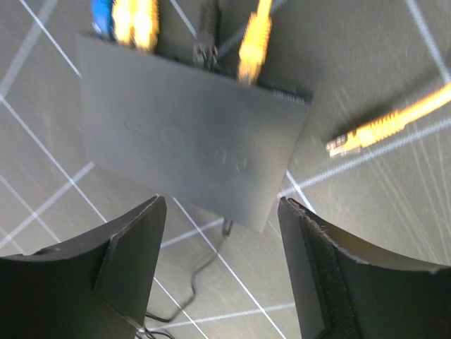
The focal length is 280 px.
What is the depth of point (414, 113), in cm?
14.1
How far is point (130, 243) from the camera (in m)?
0.096
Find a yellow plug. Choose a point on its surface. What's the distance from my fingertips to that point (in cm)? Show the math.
Where the fingertips would meet: pixel (221, 202), depth ≈ 14.9 cm
Yellow plug: pixel (146, 24), depth ≈ 17.0 cm
Forward = object depth - fingertip depth = 17.0 - 14.9 = 2.1 cm
Right of the fingertips ≈ -4.7 cm
Down from the fingertips ≈ -10.8 cm
Distance = √(forward² + right² + down²) = √(2.1² + (-4.7)² + (-10.8)²) = 12.0 cm
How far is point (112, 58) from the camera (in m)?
0.178
